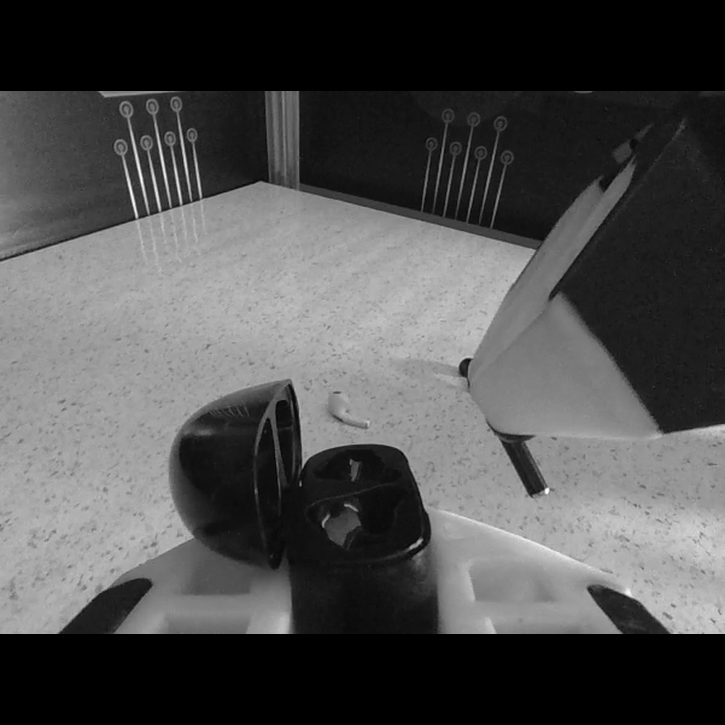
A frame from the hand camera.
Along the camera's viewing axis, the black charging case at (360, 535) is 7 cm out.
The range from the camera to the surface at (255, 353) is 38 cm.
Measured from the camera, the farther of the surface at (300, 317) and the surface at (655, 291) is the surface at (300, 317).
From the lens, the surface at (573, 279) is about 9 cm away.
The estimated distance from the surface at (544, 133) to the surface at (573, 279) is 59 cm.
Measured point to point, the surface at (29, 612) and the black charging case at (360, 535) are 22 cm apart.
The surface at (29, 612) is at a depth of 21 cm.
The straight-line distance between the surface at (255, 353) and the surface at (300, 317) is 7 cm.
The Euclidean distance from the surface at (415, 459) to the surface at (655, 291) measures 22 cm.
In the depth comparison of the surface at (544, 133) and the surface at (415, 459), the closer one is the surface at (415, 459).
